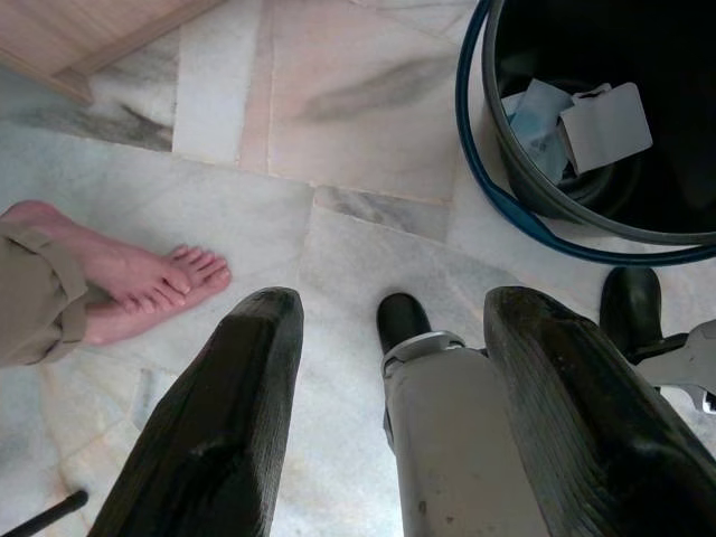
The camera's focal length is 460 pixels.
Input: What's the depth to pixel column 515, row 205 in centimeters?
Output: 43.0 cm
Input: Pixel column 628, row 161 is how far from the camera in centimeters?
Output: 58.0 cm
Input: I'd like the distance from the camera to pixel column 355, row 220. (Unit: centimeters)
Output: 64.2 cm
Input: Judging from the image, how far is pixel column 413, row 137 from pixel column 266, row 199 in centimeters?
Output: 22.8 cm
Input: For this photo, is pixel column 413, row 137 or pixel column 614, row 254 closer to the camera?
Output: pixel column 614, row 254
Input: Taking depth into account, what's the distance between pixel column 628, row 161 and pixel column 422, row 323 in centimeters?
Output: 33.7 cm
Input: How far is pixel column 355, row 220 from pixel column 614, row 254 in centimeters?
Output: 33.7 cm
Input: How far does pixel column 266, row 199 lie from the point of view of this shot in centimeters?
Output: 65.8 cm
